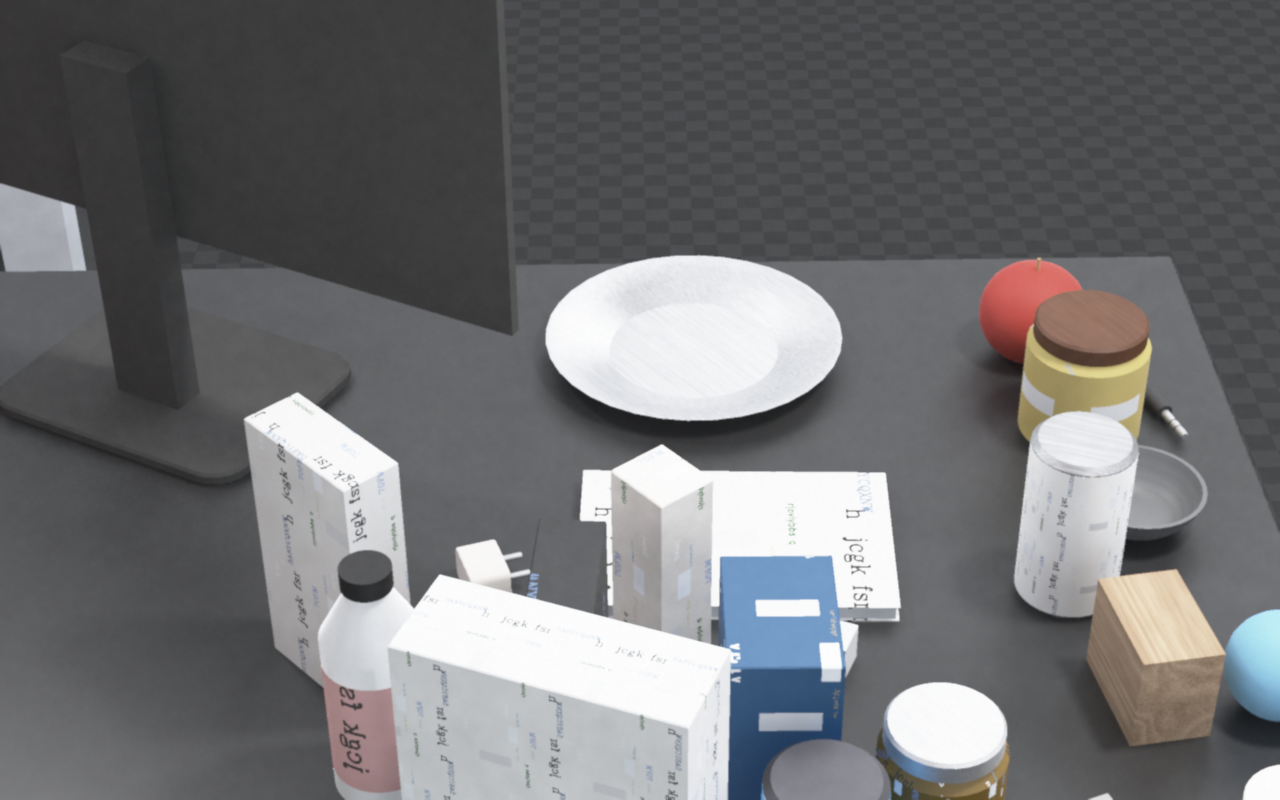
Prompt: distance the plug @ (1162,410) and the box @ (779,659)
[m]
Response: roughly 0.54 meters

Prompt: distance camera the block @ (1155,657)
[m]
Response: roughly 1.29 meters

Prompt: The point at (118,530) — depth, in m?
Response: roughly 1.50 meters

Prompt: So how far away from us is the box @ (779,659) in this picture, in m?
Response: roughly 1.16 meters

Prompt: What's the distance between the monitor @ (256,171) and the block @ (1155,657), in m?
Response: roughly 0.66 meters

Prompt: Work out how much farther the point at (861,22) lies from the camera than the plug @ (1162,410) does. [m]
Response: roughly 2.61 meters

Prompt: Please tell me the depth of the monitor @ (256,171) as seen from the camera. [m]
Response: roughly 1.47 meters

